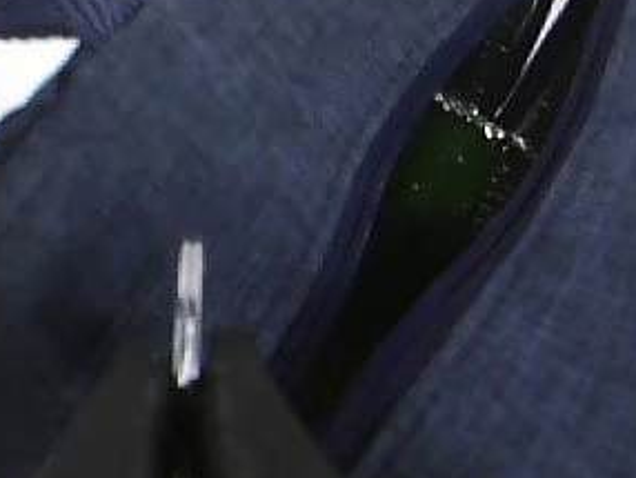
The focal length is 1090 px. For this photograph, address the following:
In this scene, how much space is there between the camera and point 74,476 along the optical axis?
0.283 feet

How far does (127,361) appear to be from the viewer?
0.348ft

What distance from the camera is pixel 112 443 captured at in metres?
0.091

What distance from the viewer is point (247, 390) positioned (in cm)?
10.2
